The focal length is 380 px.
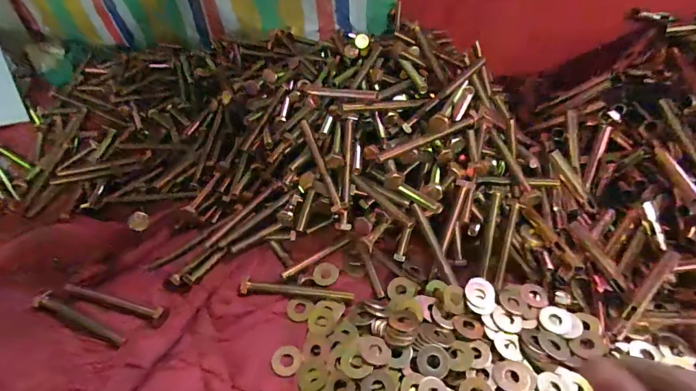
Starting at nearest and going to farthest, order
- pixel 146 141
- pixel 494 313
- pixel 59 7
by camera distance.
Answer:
pixel 494 313
pixel 146 141
pixel 59 7

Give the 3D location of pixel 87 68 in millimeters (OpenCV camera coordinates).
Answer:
(-417, -203, 603)

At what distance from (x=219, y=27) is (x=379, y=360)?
22.04 inches

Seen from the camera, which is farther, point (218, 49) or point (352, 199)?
point (218, 49)

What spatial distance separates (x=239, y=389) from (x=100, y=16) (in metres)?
0.72

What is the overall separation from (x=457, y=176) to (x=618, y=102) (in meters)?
0.19

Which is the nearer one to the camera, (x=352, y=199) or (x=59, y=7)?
(x=352, y=199)

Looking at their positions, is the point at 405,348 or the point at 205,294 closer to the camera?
the point at 405,348

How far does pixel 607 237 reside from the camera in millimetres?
355

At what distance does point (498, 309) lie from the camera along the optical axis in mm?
328

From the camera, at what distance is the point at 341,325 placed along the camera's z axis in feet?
1.06

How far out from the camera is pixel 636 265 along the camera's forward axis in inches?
13.14

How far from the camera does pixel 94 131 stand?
534mm

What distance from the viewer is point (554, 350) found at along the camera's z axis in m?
0.30

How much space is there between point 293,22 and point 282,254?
14.42 inches

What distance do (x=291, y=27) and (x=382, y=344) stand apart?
1.555 ft

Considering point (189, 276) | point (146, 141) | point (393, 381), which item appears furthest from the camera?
point (146, 141)

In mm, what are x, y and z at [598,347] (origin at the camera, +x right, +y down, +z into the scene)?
(198, 120, 306)

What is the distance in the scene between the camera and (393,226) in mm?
380

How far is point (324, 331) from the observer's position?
32.3 cm

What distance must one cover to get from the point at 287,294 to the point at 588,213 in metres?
0.29

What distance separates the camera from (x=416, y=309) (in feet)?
1.07

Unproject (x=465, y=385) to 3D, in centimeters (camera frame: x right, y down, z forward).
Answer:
(8.7, 14.1, 28.2)
